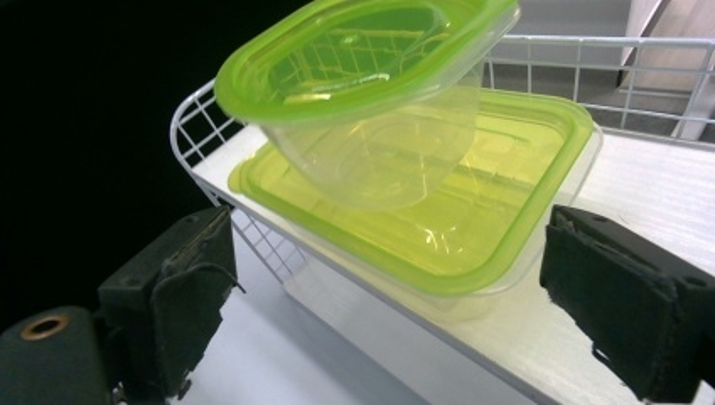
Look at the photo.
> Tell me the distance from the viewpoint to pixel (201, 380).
0.408 meters.
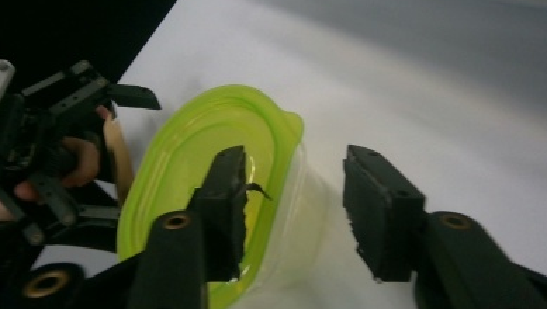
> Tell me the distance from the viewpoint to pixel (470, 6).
0.152 meters.
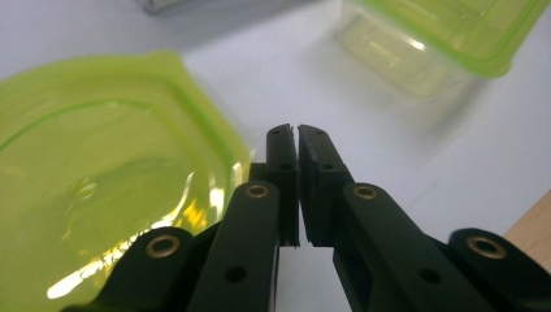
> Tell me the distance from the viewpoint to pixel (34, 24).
0.188 meters.
